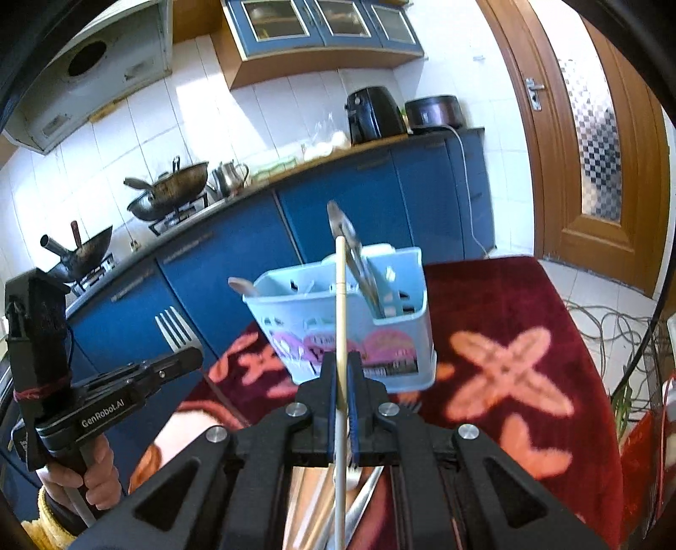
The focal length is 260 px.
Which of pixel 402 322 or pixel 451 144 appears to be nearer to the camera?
pixel 402 322

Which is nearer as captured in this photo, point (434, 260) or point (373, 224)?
point (373, 224)

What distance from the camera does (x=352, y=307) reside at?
223 mm

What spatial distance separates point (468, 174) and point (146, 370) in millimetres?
1443

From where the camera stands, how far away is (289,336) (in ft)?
0.90

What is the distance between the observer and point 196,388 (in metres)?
0.37

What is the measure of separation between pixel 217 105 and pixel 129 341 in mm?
1050

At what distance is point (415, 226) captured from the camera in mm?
1010

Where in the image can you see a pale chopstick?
[340,296]

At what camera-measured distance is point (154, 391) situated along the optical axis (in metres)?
0.13

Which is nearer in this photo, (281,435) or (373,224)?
(281,435)

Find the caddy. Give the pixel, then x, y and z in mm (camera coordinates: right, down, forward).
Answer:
(389, 339), at (47, 42, 235)

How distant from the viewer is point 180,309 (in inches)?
24.53

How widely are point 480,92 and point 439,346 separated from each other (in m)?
1.47

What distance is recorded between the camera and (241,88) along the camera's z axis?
2.901 ft

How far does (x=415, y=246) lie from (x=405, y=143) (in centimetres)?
43.0

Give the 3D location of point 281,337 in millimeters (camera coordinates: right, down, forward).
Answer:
(-64, 49, 283)

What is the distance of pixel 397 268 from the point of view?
0.843ft

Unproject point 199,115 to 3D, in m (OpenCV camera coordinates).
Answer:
(-0.630, -0.803, 0.839)
